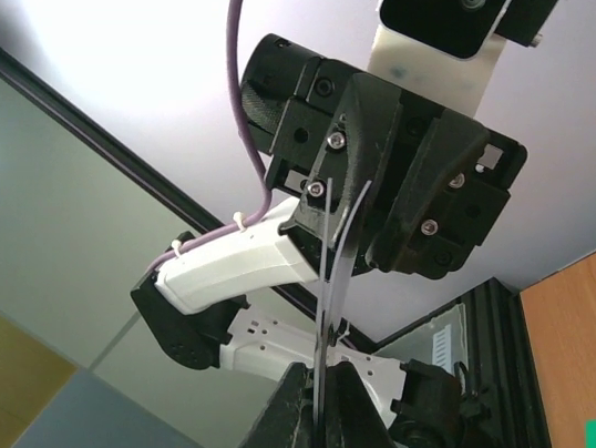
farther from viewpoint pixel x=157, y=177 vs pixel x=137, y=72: pixel x=157, y=177
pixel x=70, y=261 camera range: 1028 mm
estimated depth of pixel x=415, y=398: 439 mm
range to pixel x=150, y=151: 780 mm
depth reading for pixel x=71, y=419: 1991 mm
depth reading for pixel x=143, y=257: 940 mm
